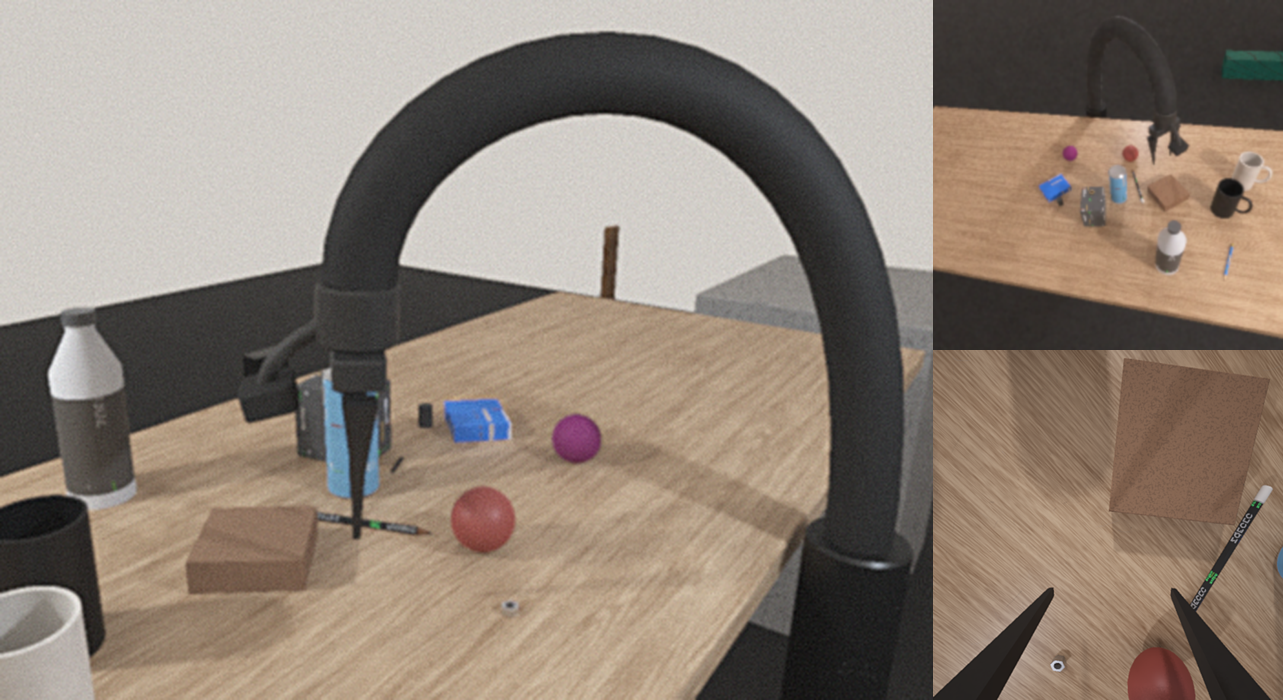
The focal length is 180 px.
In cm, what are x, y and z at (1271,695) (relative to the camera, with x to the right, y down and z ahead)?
(18.8, 19.5, 19.1)

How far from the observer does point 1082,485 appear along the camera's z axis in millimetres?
158

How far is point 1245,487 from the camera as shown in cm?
14.8

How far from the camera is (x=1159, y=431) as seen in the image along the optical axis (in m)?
0.117

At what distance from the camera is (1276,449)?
140mm

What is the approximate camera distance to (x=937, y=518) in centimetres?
17.4

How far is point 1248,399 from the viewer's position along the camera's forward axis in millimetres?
109

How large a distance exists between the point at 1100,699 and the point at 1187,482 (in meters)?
0.251

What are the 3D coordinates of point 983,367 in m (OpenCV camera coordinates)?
(-0.094, -0.121, 0.146)

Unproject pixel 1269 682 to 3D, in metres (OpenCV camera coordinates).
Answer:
(0.182, 0.177, 0.187)

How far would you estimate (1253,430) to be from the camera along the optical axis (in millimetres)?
112

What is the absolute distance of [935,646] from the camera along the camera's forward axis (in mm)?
203

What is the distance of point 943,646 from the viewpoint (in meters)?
0.202

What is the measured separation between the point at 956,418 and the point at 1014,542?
0.109 m

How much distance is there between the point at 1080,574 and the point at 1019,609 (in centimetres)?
7.2
